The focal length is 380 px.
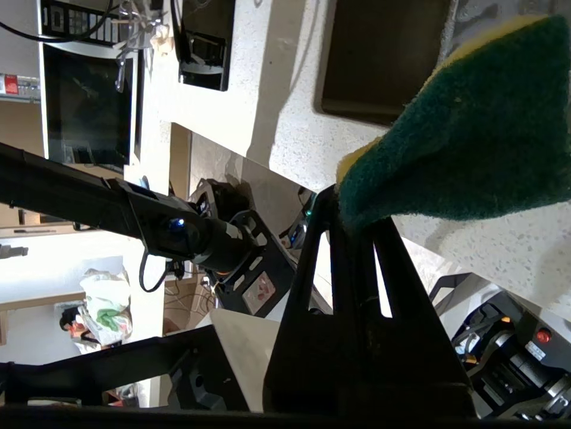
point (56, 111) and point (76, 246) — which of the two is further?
point (76, 246)

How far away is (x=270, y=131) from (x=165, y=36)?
2.088 feet

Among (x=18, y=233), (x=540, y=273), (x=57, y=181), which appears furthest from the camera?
(x=18, y=233)

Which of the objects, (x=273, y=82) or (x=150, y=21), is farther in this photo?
(x=150, y=21)

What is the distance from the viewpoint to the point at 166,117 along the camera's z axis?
1.09 meters

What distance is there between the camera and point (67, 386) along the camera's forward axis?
279mm

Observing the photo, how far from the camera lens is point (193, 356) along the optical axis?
315mm

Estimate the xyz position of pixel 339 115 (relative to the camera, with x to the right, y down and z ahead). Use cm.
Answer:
(6.7, -12.4, 47.7)

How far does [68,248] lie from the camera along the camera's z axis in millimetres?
3143

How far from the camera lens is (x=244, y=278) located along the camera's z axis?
671 mm

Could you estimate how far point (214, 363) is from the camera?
0.990 feet

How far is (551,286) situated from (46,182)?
21.04 inches

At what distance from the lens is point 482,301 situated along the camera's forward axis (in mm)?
936

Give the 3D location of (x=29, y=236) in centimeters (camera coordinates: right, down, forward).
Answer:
(-192.2, 16.8, 299.9)

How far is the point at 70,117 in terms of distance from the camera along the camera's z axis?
4.262 feet

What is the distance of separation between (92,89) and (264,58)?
934mm

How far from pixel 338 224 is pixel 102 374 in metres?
0.27

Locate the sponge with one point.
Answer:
[464,131]
